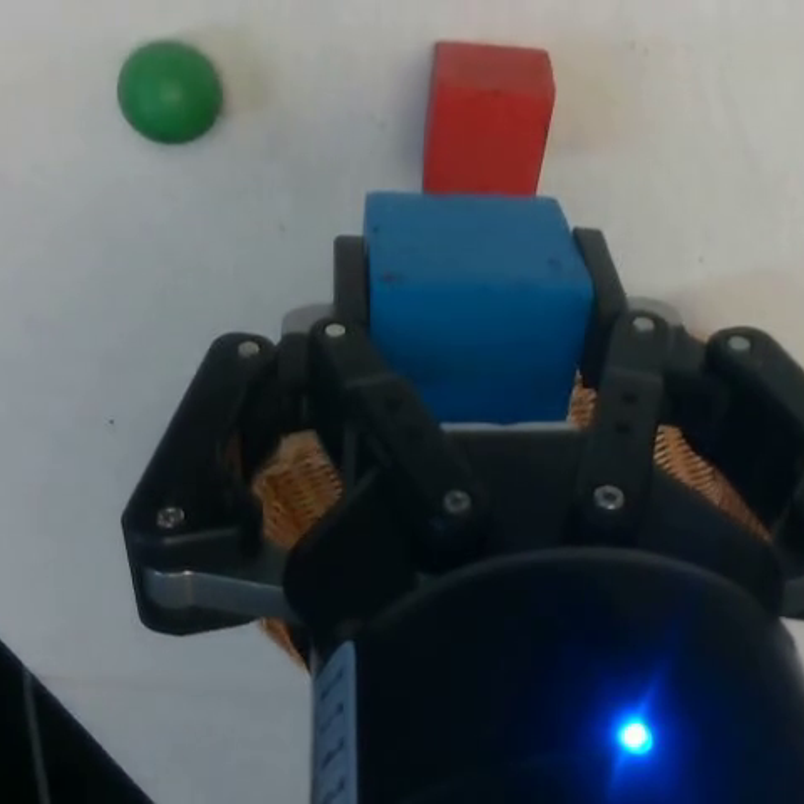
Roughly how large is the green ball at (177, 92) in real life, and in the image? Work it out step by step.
Actual size ~ 4.3 cm
Edges: (118, 92), (221, 92)
Apparent size = 221 - 118 = 103 px
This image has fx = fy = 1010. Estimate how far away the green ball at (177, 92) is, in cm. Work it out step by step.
Distance = focal length * actual size / apparent size = 1010 * 4.3 / 103 = 42.2 cm
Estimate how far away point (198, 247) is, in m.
0.514
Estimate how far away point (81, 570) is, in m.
0.677
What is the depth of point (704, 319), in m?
0.519
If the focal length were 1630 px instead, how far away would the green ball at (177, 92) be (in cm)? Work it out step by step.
Distance = focal length * actual size / apparent size = 1630 * 4.3 / 103 = 68.0 cm
